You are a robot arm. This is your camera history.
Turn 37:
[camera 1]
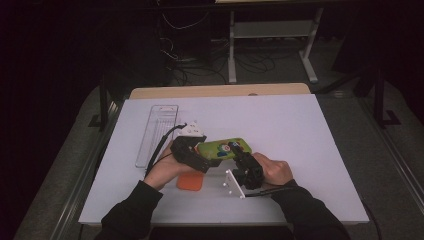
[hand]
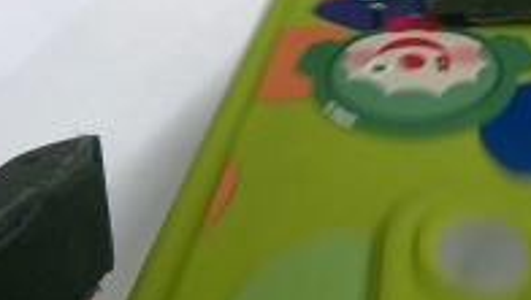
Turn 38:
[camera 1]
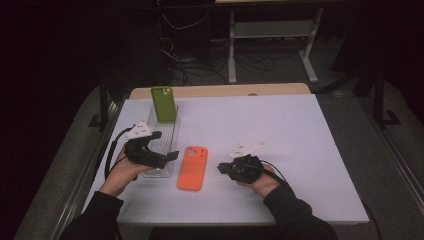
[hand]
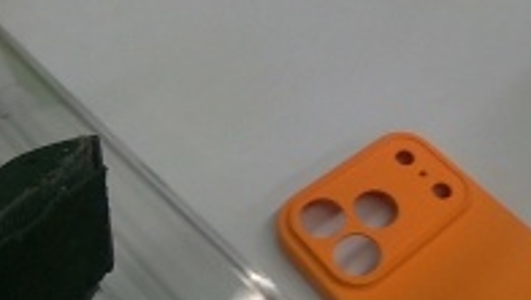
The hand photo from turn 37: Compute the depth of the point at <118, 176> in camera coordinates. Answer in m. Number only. 0.224
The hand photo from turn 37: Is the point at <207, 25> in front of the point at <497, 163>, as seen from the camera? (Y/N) N
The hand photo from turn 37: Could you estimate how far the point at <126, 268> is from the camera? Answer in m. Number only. 0.206
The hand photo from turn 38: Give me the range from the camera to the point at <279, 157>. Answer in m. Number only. 0.252
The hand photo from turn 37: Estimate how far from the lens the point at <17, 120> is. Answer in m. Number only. 0.238
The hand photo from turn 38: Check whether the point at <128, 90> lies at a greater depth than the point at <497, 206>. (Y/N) Y
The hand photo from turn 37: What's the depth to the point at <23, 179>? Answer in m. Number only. 0.078
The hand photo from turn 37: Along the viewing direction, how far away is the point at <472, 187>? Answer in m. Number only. 0.090
